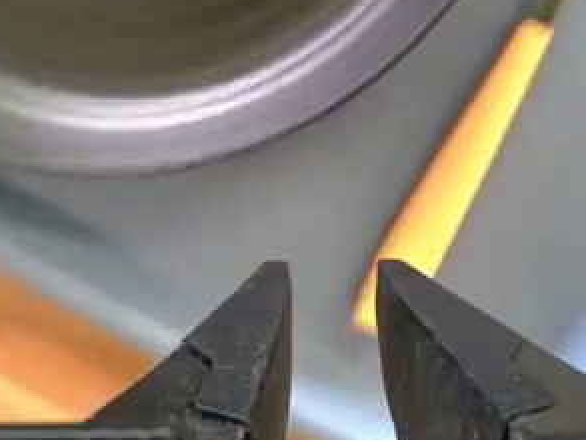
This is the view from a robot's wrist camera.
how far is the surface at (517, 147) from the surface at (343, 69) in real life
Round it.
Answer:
Around 7 cm.
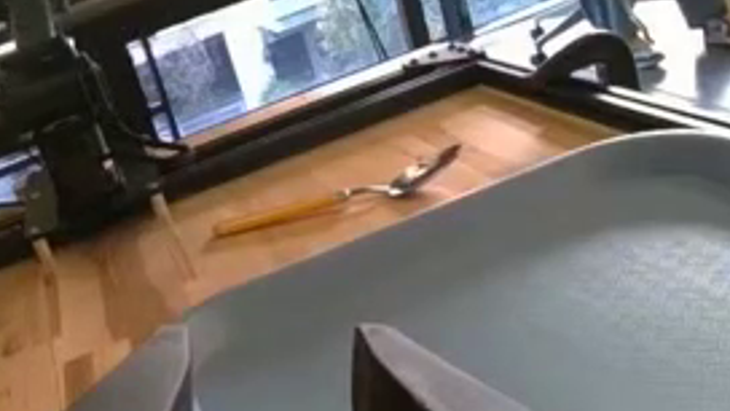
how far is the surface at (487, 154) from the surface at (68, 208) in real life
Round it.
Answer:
Around 35 cm.
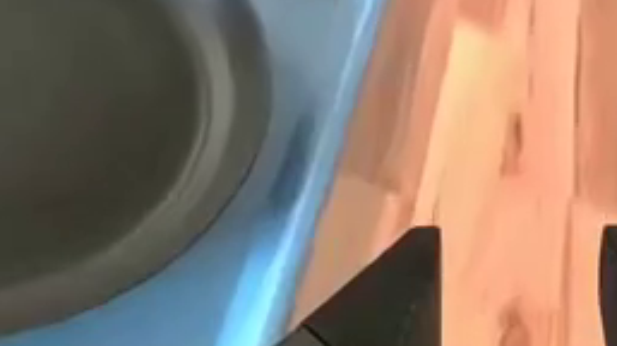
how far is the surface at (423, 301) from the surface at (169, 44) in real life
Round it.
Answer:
Around 33 cm.
